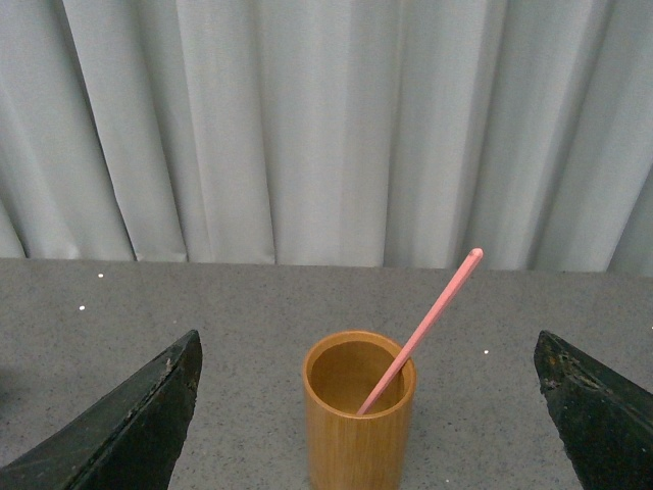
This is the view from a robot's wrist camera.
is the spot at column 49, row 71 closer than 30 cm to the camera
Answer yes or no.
no
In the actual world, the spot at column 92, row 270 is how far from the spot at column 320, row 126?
approximately 41.5 cm
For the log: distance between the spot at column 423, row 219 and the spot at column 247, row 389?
approximately 35.8 cm
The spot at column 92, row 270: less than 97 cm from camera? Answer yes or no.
yes
